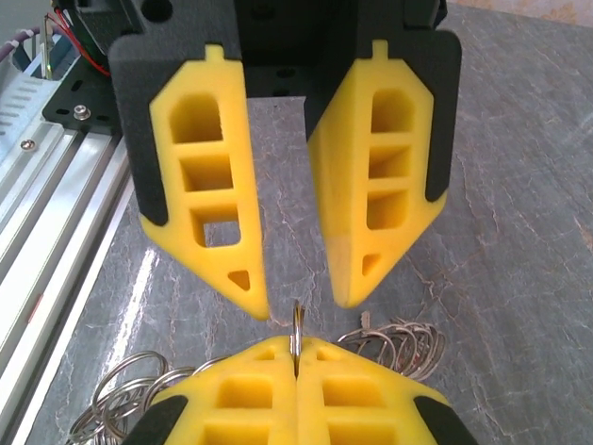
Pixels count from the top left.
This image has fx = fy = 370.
need distance the point at (x=59, y=30) to the point at (x=93, y=146)
[A] 78 mm
[B] 158 mm

[B]

Which of the two, the point at (x=93, y=83) or the point at (x=138, y=241), is further from the camera?
[A] the point at (x=93, y=83)
[B] the point at (x=138, y=241)

[A]

Please report the distance between the lens and the point at (x=59, y=30).
[A] 374 mm
[B] 234 mm

[A]

Let me know the depth of the point at (x=252, y=362).
[A] 45 mm
[B] 26 mm
[C] 77 mm
[D] 16 mm

[C]

How far does the camera sit from the point at (x=337, y=9)?
[A] 333 mm
[B] 142 mm
[C] 217 mm
[D] 92 mm

[D]

The point at (x=364, y=262) or the point at (x=93, y=146): which one is farther away from the camera?
[A] the point at (x=364, y=262)
[B] the point at (x=93, y=146)

[B]

How far from the point at (x=364, y=262) is the point at (x=252, y=362)?
[A] 38 mm
[B] 22 mm
[C] 12 mm

[A]

